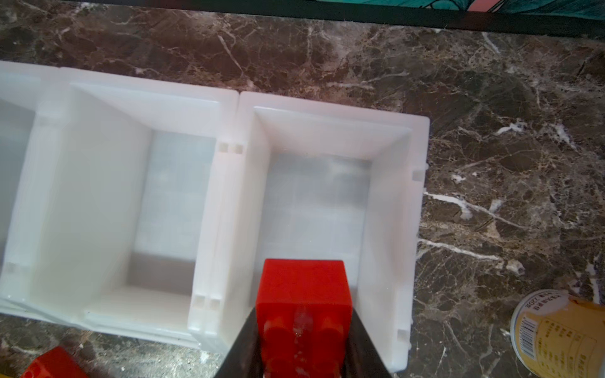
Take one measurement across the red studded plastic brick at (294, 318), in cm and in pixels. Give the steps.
Actual span ~ 3.0 cm
Edge pixels: (256, 318), (350, 318)
Apparent span = 350 - 256 = 94 px
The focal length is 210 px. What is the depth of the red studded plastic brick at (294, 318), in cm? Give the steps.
Distance from the camera = focal length * actual span / apparent span = 210 * 3.0 / 94 = 6.7 cm
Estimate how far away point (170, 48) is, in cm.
22.1
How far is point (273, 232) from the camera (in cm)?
20.2
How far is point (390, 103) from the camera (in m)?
0.212
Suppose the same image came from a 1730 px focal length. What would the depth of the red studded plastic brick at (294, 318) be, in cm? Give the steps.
Distance from the camera = focal length * actual span / apparent span = 1730 * 3.0 / 94 = 55.2 cm
